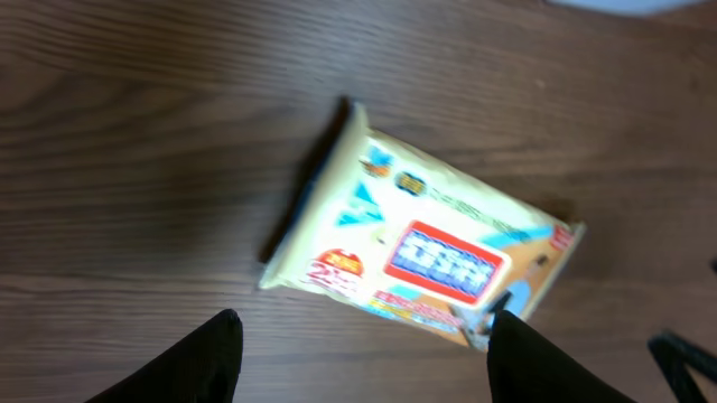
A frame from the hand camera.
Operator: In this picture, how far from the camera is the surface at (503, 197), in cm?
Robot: 25.3 centimetres
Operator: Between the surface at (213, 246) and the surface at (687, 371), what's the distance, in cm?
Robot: 27.5 centimetres
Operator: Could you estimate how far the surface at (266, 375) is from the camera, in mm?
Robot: 293 millimetres
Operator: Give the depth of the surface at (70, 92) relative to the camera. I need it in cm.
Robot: 19.3 centimetres
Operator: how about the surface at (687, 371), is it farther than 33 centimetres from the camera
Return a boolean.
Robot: false
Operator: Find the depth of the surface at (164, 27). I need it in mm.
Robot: 193 millimetres
